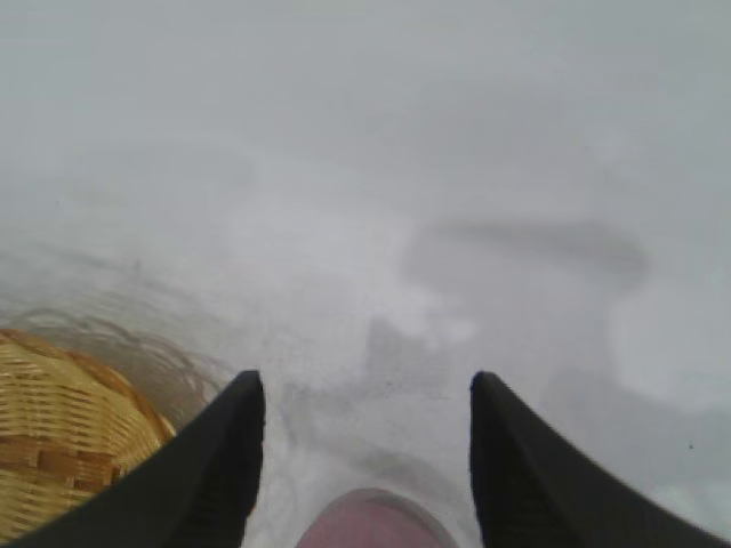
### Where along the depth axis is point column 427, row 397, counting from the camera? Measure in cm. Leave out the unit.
21.9

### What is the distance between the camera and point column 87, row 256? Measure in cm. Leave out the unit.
26.1

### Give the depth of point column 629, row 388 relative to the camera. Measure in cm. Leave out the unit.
20.3

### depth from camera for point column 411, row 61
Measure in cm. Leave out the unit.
23.4

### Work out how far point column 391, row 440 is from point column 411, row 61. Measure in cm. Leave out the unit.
14.8

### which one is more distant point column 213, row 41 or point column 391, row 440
point column 213, row 41

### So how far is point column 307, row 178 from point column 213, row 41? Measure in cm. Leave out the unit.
7.8

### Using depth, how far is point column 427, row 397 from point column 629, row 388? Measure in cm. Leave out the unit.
7.0

